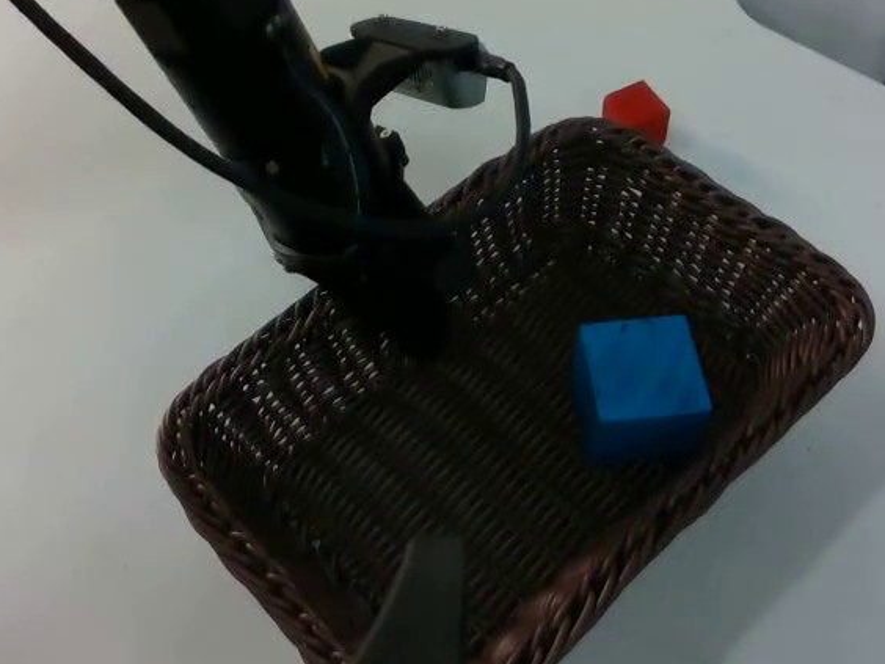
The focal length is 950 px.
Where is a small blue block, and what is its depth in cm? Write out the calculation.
Position in the image: (642, 397)
Endpoints: (636, 321), (648, 458)
Size in pixels = √((648 − 636)² + (458 − 321)²) = 138 px
Real size ≈ 6.5 cm
Distance from the camera = focal length × real size ÷ size in pixels = 950 × 6.5 ÷ 138 = 44.7 cm
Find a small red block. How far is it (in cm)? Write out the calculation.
Position in the image: (634, 107)
Endpoints: (610, 93), (669, 120)
Size in pixels = √((669 − 610)² + (120 − 93)²) = 65 px
Real size ≈ 3.8 cm
Distance from the camera = focal length × real size ÷ size in pixels = 950 × 3.8 ÷ 65 = 55.5 cm
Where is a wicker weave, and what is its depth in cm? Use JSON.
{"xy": [320, 448], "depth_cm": 46.9}
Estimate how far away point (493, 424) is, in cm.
47.2
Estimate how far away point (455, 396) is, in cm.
48.2
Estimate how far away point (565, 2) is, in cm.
66.8
